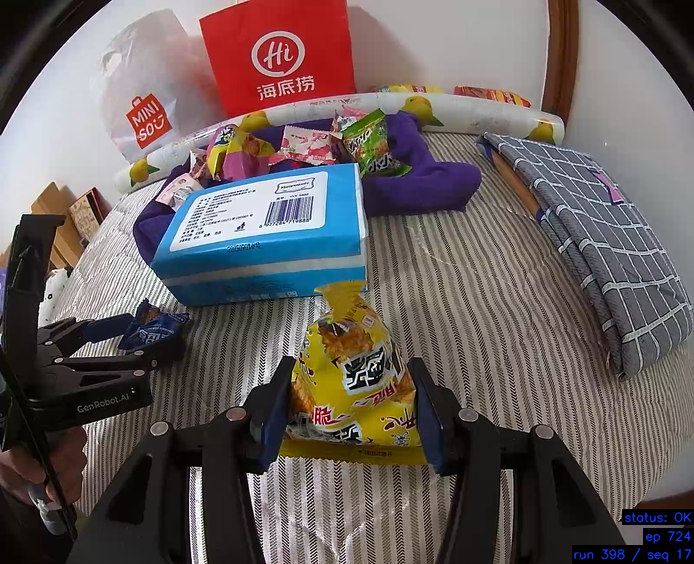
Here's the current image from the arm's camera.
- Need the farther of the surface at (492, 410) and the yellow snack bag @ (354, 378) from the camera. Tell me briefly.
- The farther one is the surface at (492, 410).
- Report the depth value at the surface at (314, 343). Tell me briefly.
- 0.094 m from the camera.
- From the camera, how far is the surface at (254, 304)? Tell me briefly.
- The depth is 0.192 m.
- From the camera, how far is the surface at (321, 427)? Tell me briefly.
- 0.091 m.
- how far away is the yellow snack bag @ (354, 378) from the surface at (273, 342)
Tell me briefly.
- It comes to 0.098 m.
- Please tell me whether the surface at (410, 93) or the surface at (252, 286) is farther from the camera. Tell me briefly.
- The surface at (410, 93), I'd say.
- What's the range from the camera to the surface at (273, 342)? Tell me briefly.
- That's 0.171 m.
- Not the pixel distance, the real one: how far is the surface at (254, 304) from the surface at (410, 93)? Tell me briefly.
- My estimate is 0.366 m.
